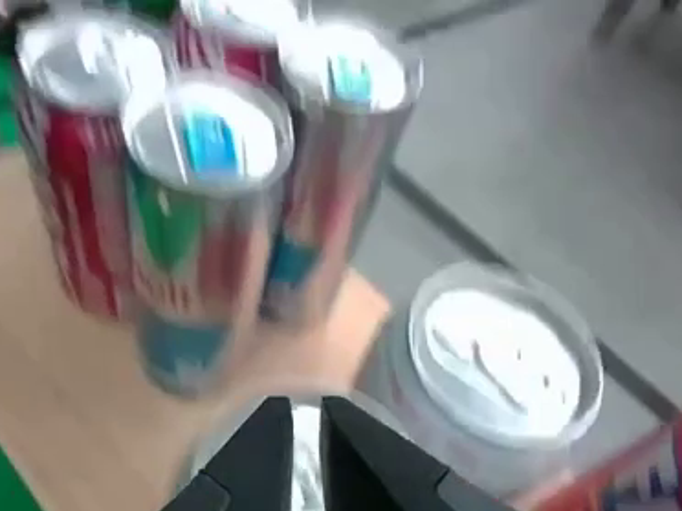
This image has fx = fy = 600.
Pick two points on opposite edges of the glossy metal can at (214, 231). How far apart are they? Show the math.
Actual size ≈ 4.6 cm
Edges: (133, 237), (273, 227)
Apparent size = sqrt((273 - 133)^2 + (237 - 227)^2) = 140 px
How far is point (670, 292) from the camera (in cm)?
168.8
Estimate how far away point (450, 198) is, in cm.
179.4
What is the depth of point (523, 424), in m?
0.15
